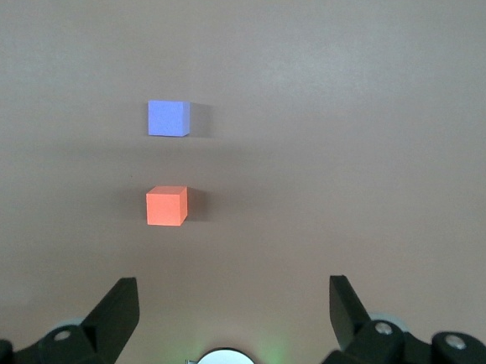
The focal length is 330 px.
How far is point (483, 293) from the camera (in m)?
0.677
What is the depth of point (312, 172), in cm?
63.7
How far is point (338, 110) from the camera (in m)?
0.612
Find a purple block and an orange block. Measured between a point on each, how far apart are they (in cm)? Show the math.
Purple block: at (169, 119), depth: about 56.0 cm
Orange block: at (167, 205), depth: about 59.5 cm
Gap in the image plane: about 15.4 cm
Depth gap = 59.5 - 56.0 = 3.5 cm
Distance = sqrt(gap in the image plane^2 + depth gap^2) = sqrt(15.4^2 + 3.5^2) = 15.8 cm
